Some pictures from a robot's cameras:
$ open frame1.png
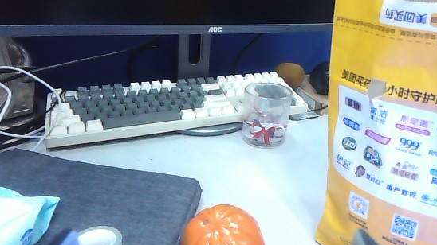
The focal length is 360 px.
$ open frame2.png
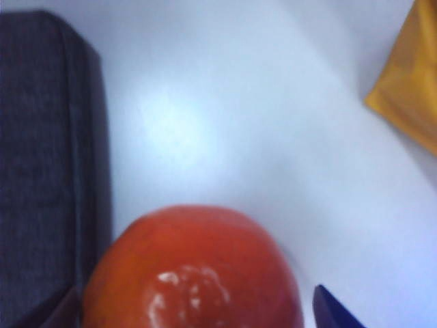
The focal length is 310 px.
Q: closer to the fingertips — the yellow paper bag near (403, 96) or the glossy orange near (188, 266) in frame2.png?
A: the glossy orange
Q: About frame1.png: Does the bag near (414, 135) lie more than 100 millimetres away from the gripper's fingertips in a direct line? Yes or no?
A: yes
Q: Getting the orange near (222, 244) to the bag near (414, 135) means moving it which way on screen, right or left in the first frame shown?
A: right
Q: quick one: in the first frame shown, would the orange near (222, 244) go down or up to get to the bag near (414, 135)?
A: up
